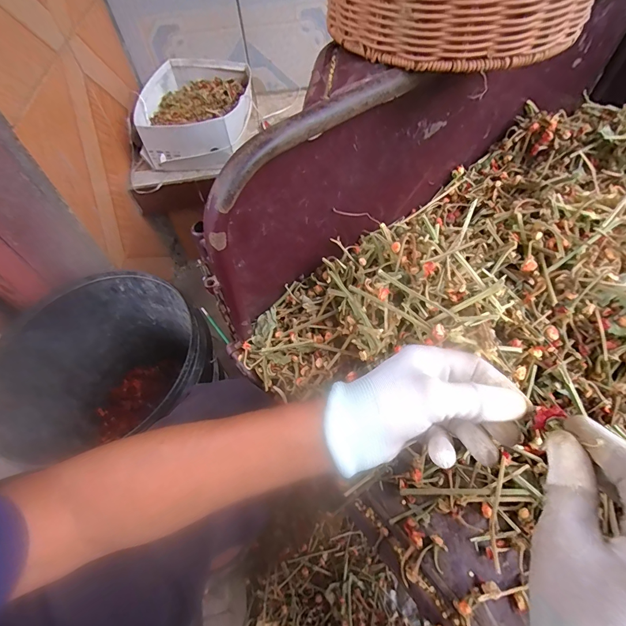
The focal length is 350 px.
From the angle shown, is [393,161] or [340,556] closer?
[393,161]

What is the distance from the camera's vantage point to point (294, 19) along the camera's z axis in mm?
912

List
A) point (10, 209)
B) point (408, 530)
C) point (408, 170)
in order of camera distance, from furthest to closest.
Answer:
point (10, 209) → point (408, 170) → point (408, 530)

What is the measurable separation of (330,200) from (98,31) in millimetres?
799

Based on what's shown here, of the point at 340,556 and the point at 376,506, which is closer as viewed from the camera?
the point at 376,506

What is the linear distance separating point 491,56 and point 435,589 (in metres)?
0.429

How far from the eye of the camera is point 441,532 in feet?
1.008

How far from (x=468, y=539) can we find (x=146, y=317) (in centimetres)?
62.2

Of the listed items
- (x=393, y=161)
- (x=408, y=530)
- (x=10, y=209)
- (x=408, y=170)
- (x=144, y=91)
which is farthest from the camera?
(x=144, y=91)

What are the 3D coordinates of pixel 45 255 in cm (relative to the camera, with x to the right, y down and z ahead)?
(-50.6, -10.7, 65.5)

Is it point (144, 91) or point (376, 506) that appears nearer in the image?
point (376, 506)

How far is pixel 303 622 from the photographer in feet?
1.874

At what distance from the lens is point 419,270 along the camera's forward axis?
0.328 metres

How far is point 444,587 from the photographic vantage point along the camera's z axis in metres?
0.285

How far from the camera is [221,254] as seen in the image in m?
0.319

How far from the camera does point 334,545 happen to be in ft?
1.982

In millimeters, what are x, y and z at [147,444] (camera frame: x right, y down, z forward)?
(-124, 99, 258)

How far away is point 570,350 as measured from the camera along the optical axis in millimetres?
331

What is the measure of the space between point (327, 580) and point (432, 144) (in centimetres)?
67.9

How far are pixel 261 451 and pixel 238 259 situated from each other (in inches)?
6.99

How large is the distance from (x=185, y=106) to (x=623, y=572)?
1001mm

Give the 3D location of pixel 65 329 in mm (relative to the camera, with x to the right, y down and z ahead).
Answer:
(-436, 30, 608)

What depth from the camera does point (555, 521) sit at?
18.7cm
